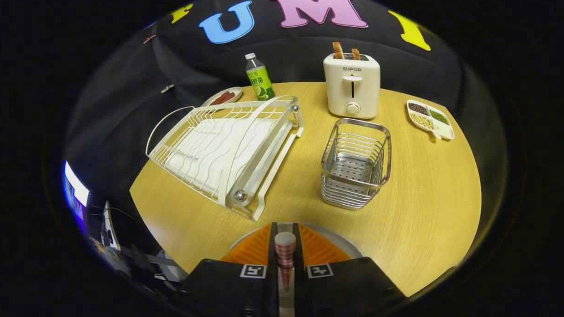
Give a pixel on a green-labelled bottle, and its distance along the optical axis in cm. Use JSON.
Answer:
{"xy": [260, 79], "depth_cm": 38.7}

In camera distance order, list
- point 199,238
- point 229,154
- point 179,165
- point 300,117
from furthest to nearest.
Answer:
point 179,165, point 300,117, point 199,238, point 229,154

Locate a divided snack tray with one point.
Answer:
[430, 118]

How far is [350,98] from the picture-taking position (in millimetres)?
273

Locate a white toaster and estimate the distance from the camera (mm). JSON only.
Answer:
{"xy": [352, 86], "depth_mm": 246}

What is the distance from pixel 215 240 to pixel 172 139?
0.54 m

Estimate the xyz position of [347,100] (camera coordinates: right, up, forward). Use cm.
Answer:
(13.9, 14.4, 28.2)

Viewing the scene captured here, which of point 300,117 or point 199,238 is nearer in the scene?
point 199,238

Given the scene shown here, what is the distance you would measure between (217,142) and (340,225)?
36.4cm

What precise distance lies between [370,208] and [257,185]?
187 mm

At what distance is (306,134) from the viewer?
0.32m

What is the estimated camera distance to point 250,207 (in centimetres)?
23.6

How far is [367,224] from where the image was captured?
16.5 cm

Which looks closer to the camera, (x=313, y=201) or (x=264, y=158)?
(x=313, y=201)

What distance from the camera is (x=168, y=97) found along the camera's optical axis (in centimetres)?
77.6

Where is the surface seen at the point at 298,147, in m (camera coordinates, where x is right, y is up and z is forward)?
(0.034, 0.025, 0.301)

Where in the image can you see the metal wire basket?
[356,163]

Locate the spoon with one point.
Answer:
[285, 252]

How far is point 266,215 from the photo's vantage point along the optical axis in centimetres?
21.9

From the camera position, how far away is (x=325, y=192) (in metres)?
0.19

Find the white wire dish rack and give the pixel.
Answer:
[227,148]

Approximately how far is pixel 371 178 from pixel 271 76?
2.232 ft

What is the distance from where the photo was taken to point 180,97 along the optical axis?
2.761ft
